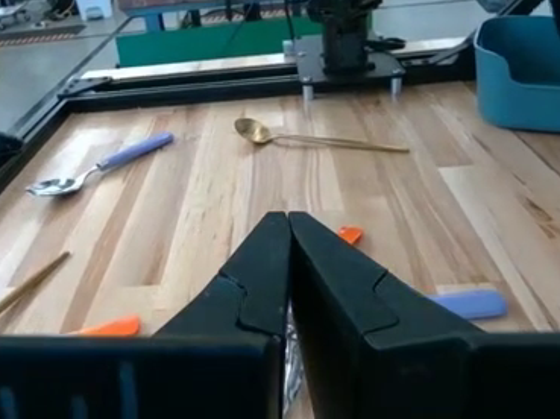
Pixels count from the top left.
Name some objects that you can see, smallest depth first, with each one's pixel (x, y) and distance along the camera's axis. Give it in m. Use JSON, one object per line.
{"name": "spoon with purple handle", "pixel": [61, 185], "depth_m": 0.461}
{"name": "gold spoon", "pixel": [251, 129], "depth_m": 0.523}

